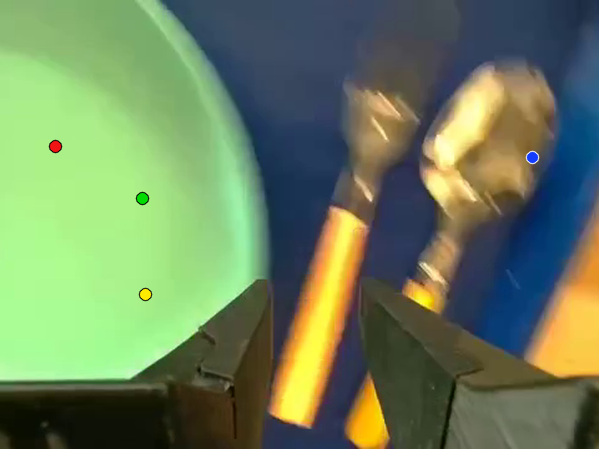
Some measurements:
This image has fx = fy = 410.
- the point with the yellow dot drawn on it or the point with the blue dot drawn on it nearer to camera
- The point with the blue dot drawn on it is closer to the camera.
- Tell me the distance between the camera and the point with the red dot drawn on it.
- Maybe 19cm.
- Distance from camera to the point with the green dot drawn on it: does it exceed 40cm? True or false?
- False
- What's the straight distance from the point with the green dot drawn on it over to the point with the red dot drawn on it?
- ~5cm
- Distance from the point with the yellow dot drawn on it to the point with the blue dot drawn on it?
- 19cm or so.
